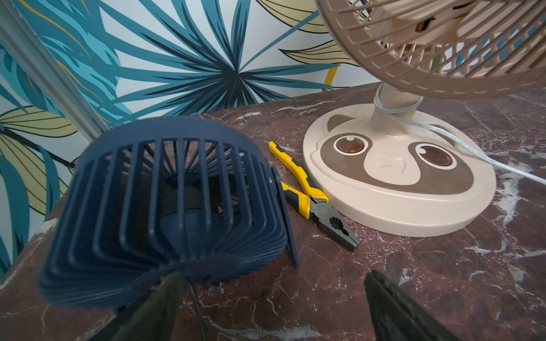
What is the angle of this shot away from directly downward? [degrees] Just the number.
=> 45
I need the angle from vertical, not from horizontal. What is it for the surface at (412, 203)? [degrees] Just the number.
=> 76
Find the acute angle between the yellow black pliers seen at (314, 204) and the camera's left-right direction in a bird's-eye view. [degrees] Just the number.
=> 63
